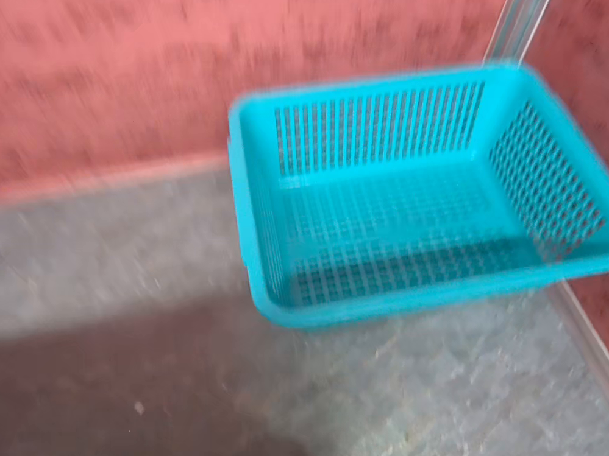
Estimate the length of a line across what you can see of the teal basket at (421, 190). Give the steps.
Actual span ≈ 36.2 cm
Opposite edges: (237, 217), (603, 165)
Span in pixels = √((603 - 237)² + (217 - 165)²) = 370 px
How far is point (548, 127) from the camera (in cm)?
44.5
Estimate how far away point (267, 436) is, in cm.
38.5
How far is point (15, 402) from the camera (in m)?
0.399
